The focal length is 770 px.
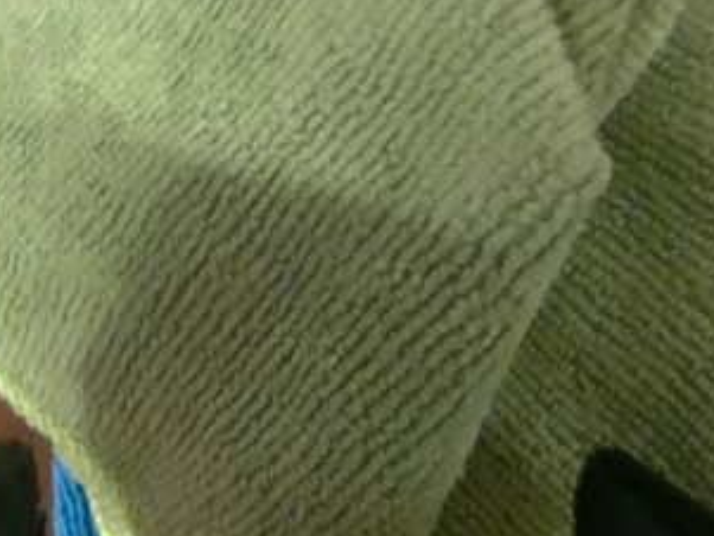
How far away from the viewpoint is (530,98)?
79 millimetres

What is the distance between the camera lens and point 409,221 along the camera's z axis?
0.273 feet

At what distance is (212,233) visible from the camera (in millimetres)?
91

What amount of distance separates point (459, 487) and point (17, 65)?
8.5 cm

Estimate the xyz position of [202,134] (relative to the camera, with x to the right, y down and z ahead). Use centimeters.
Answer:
(-1.9, -1.6, 9.2)

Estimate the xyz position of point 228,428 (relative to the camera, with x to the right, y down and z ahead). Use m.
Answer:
(-0.015, 0.019, 0.092)

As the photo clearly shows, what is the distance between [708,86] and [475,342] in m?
0.046

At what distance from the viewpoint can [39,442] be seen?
6.34 inches

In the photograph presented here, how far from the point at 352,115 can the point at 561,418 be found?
0.154 ft

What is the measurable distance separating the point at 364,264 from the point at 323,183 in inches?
0.40

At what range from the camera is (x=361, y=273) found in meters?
0.085

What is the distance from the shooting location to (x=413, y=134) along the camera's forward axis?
0.083 meters

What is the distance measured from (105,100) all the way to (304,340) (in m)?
0.042

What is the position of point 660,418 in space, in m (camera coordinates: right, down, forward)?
(0.037, 0.018, 0.097)

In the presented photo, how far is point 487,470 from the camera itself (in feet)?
0.335

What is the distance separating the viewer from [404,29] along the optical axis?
8.4 centimetres

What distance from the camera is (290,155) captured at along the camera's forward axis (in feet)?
0.289
